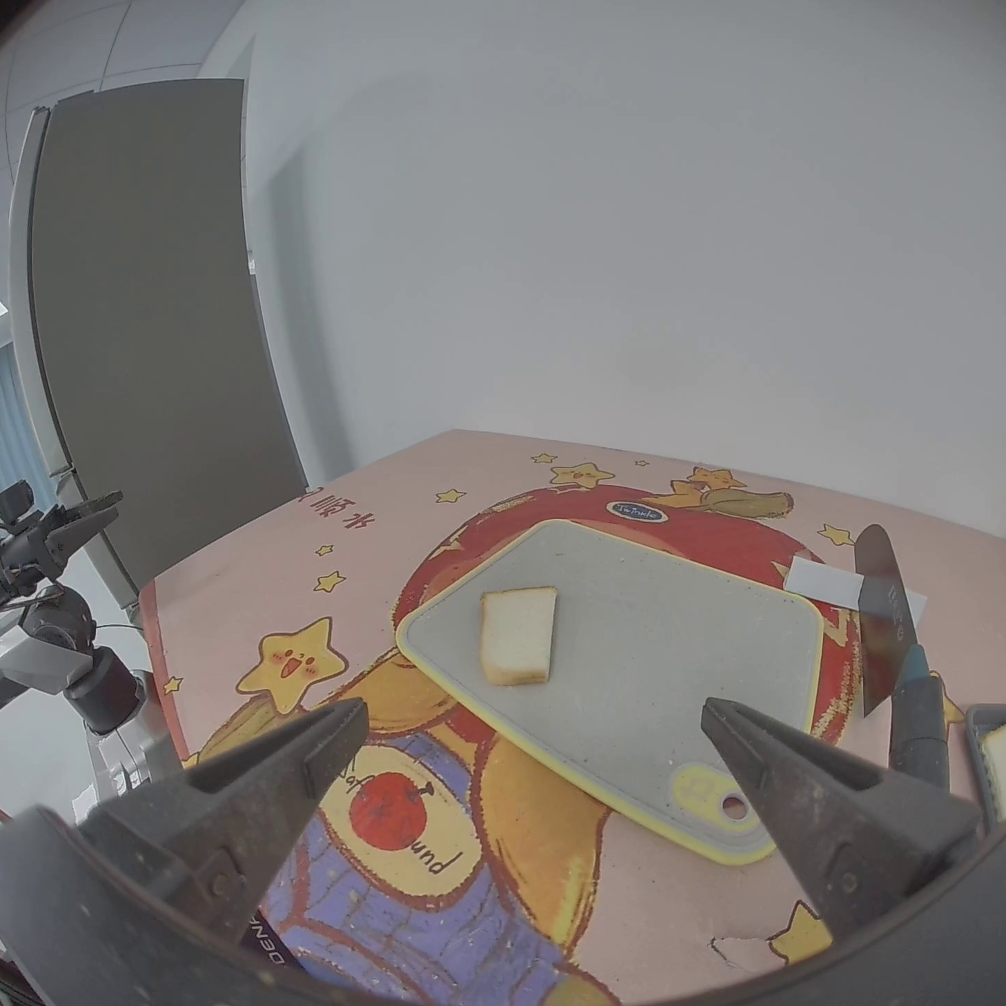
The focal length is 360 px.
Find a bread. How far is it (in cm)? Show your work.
Location: (519, 633)
Edges: (480, 635), (552, 637)
Size in the image = √((552 − 480)² + (637 − 635)²) = 72 px
True size ≈ 4.5 cm
Depth = focal length × true size ÷ size in the image = 360 × 4.5 ÷ 72 = 22.5 cm
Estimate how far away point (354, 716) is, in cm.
8.6
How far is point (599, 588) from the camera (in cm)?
26.9
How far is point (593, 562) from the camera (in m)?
0.299
